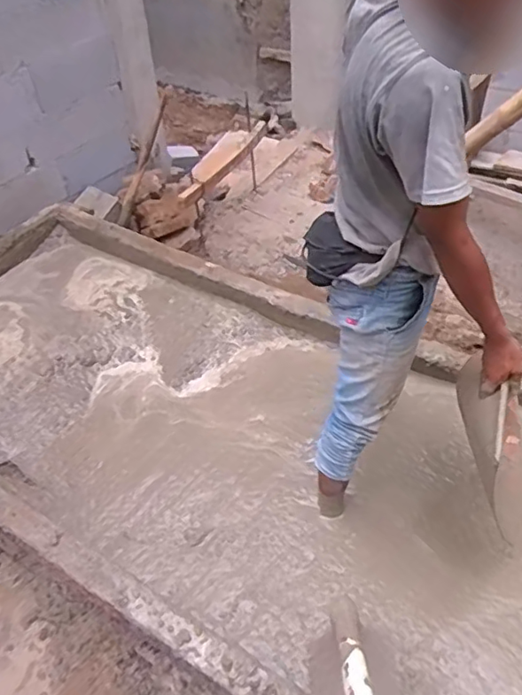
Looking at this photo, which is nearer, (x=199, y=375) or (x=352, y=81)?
(x=352, y=81)

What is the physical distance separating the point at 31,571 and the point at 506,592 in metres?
1.25

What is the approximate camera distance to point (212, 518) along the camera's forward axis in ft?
5.20

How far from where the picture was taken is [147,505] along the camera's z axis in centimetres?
166.1

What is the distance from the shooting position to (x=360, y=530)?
4.929 ft

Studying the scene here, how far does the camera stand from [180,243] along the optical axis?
2.77 m

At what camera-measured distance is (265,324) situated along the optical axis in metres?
2.16

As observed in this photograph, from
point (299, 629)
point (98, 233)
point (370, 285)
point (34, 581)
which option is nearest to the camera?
point (370, 285)

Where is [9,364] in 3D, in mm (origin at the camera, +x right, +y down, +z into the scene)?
(-914, 57, 2037)

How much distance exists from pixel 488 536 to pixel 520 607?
176mm

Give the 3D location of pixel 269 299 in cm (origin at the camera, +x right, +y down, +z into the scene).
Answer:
(3.6, -18.4, 209.3)

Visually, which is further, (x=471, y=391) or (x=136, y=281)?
(x=136, y=281)

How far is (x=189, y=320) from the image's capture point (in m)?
2.21

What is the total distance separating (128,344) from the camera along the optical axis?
2146 millimetres

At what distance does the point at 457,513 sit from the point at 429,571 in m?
0.19

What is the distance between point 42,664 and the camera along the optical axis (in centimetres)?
142.4

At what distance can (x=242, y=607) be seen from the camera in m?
1.38

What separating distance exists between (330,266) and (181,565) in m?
0.89

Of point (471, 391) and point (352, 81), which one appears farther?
point (471, 391)

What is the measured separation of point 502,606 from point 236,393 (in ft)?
3.32

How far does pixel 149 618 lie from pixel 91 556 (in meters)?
0.21

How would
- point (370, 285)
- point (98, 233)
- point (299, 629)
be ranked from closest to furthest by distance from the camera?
point (370, 285)
point (299, 629)
point (98, 233)

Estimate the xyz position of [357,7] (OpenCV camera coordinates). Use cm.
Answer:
(16.0, -56.0, 90.9)
